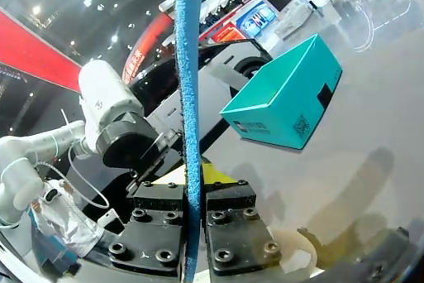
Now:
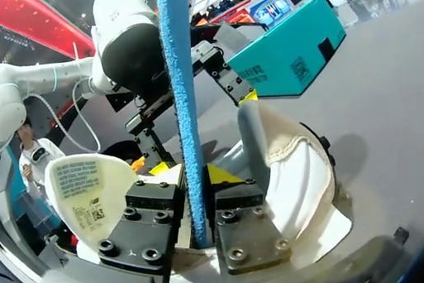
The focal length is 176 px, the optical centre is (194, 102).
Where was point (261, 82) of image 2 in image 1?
[264, 134]
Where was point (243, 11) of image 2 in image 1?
[229, 25]
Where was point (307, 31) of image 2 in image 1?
[307, 83]
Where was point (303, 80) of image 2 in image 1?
[304, 135]
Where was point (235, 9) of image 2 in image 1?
[221, 23]
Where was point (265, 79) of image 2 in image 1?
[268, 133]
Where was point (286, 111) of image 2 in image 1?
[289, 167]
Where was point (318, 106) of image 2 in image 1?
[317, 167]
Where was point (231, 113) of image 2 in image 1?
[237, 157]
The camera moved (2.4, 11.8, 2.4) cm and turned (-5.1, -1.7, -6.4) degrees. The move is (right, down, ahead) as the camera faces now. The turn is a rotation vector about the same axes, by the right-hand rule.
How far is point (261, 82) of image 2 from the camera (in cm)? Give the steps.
In image 1: (264, 134)
Lens distortion: too large to triangulate
Depth by eye: about 42.8 cm
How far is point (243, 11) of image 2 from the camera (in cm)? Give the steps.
In image 1: (229, 25)
Lens distortion: too large to triangulate
Depth by eye: about 704.1 cm
